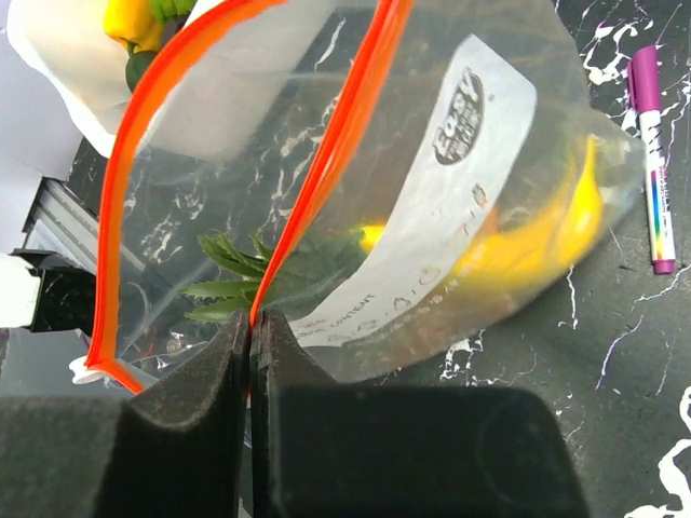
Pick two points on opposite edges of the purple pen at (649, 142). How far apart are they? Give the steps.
Physical span: about 13.9 cm
Edges: (641, 49), (661, 273)
Apparent span = sqrt((661 - 641)^2 + (273 - 49)^2) = 225 px
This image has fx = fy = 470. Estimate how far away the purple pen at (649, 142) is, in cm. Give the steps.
Distance = focal length * physical span / apparent span = 470 * 13.9 / 225 = 29.0 cm
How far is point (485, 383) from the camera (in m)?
0.330
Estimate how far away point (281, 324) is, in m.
0.129
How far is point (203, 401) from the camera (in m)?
0.077
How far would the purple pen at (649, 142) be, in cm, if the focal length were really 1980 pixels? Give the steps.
Distance = focal length * physical span / apparent span = 1980 * 13.9 / 225 = 122.3 cm
